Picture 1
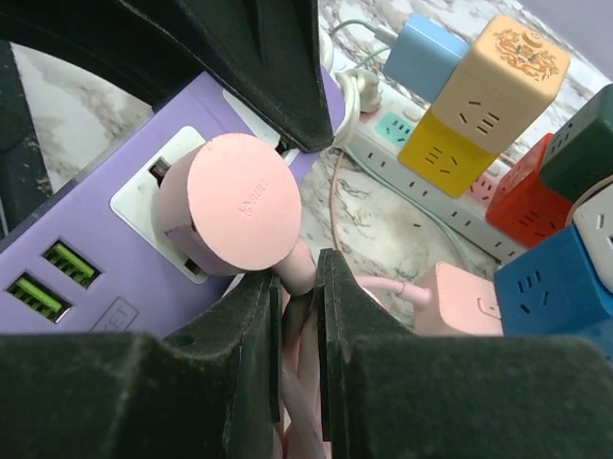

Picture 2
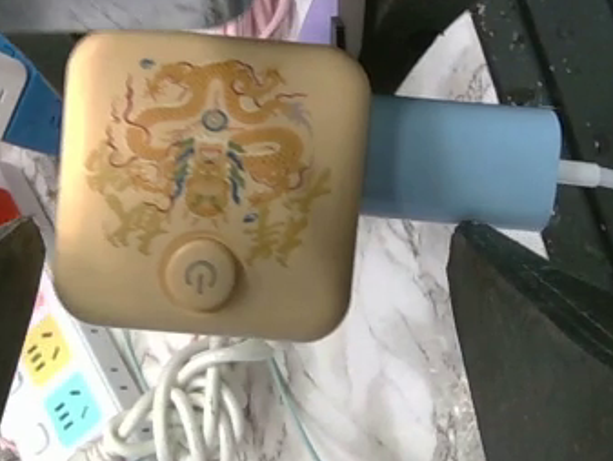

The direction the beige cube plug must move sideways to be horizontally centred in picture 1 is left.
